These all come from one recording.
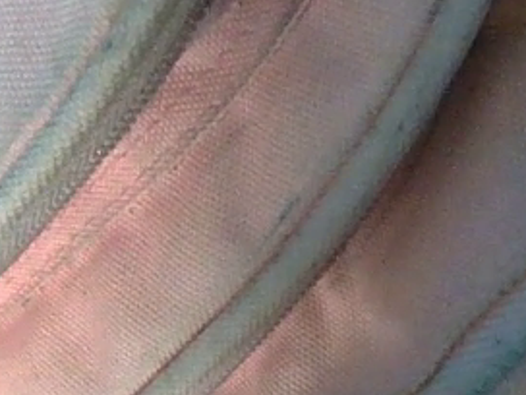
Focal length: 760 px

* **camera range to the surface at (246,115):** 99 millimeters.
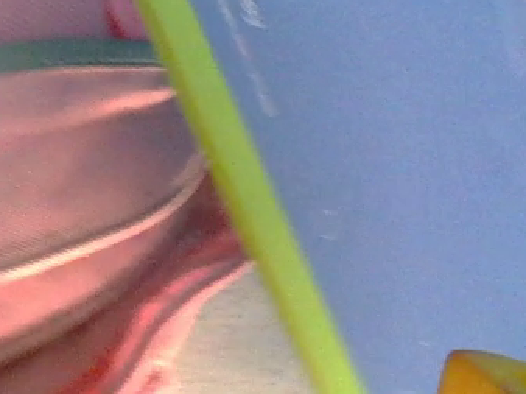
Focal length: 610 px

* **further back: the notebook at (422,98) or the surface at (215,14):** The notebook at (422,98).
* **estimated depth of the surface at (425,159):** 166 millimeters.
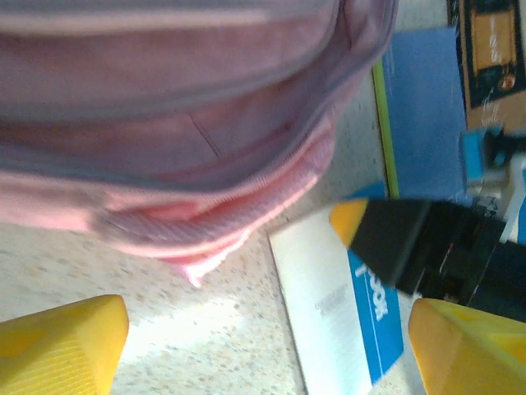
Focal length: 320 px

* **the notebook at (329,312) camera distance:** 279 millimeters.
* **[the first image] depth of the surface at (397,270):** 96 millimeters.
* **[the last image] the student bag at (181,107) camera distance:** 147 millimeters.
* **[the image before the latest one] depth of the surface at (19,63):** 163 millimeters.
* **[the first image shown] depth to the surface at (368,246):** 100 millimeters.
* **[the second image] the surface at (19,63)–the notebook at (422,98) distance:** 112 millimeters.
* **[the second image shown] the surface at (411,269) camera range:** 157 millimeters.
